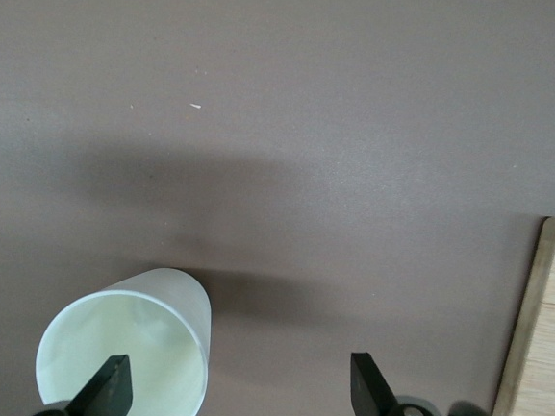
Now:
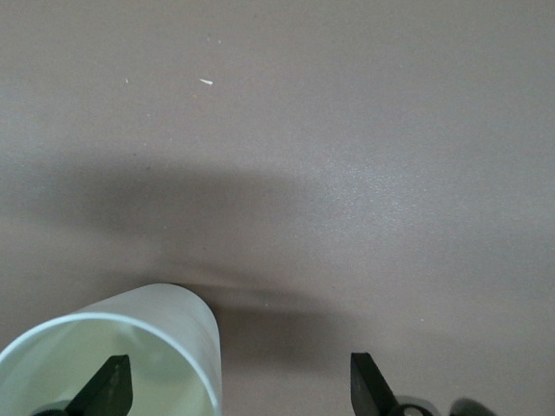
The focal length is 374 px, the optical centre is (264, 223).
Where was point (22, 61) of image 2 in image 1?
[48, 92]
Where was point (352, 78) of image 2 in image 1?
[314, 101]
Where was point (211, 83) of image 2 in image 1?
[199, 107]
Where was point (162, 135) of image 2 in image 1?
[161, 151]
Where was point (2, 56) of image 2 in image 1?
[32, 89]
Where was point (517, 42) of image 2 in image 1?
[449, 69]
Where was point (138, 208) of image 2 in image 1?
[144, 208]
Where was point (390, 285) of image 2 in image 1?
[346, 268]
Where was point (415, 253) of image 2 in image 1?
[366, 241]
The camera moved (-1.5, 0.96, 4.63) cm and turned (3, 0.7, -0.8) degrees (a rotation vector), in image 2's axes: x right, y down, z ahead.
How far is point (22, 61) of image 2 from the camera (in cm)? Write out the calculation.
In image 1: (48, 92)
Lens distortion: small
Corrected for the turn = (48, 92) rotated by (-3, -0.7, 0.8) degrees = (47, 110)
Shift in y = 110 − 61 = 49 px
Pixels from centre = 110 − 223 = -113 px
Depth = (focal length × move down − pixels from centre × move ahead) / shift = (374 × 0.96 − (-113) × 4.63) / 49 = (359.04 − (-523.19)) / 49 = 882.23 / 49 = 18.0 cm
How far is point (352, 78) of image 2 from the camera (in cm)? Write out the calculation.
In image 1: (314, 101)
Lens distortion: small
Corrected for the turn = (314, 101) rotated by (-3, -0.7, 0.8) degrees = (310, 123)
Shift in y = 123 − 78 = 45 px
Pixels from centre = 123 − 223 = -100 px
Depth = (focal length × move down − pixels from centre × move ahead) / shift = (374 × 0.96 − (-100) × 4.63) / 45 = (359.04 − (-463)) / 45 = 822.04 / 45 = 18.3 cm
